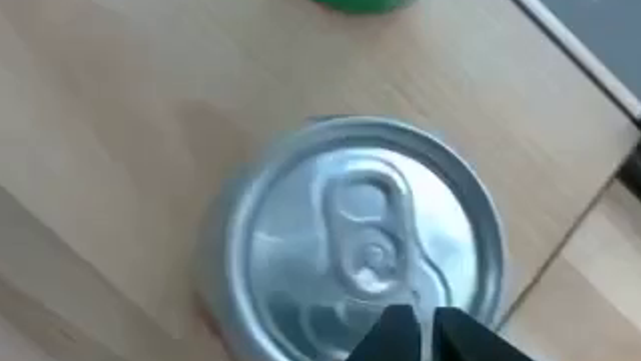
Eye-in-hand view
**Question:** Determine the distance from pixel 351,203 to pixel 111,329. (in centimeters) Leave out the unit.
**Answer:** 16.4

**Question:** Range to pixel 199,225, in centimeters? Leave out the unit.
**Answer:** 23.7

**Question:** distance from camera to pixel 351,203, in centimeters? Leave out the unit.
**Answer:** 14.4

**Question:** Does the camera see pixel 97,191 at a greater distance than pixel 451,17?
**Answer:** no

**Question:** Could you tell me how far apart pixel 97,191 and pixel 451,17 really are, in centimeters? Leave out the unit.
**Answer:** 15.4

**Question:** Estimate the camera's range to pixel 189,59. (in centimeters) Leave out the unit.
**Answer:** 24.8

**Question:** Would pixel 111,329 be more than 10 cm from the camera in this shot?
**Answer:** yes

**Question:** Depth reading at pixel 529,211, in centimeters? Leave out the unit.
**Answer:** 26.1

